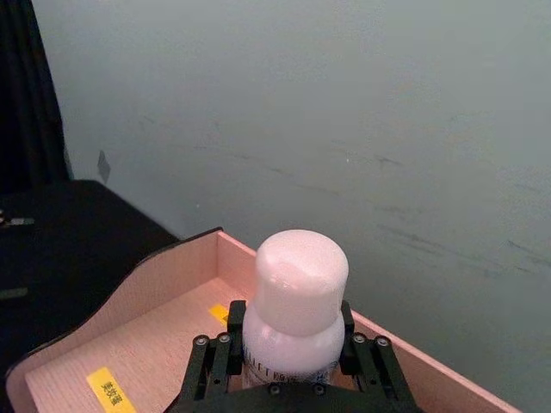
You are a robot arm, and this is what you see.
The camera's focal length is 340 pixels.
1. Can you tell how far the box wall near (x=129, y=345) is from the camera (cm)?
26.5 centimeters
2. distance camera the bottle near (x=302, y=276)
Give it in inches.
4.4 inches
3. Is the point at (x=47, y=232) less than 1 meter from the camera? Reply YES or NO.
YES
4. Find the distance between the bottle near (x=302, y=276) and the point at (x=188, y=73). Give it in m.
0.395 meters
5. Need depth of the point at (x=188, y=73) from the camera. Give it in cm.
43.5 centimeters
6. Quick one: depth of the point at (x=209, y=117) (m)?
0.432 meters
